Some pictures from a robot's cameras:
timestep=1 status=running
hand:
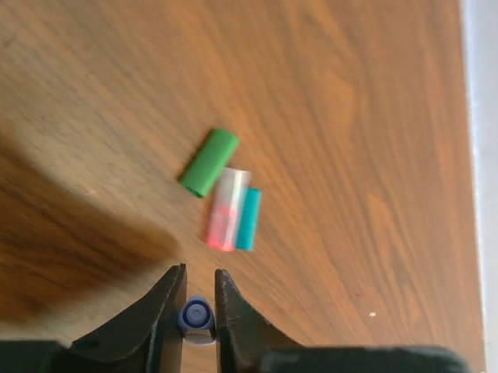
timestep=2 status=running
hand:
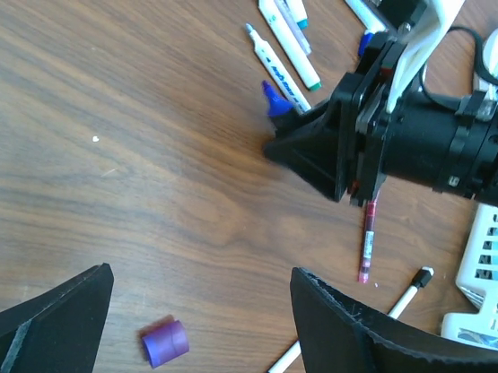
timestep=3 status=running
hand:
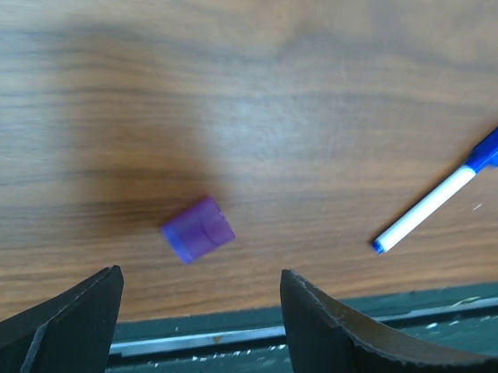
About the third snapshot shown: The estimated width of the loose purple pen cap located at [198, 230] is 31 mm.
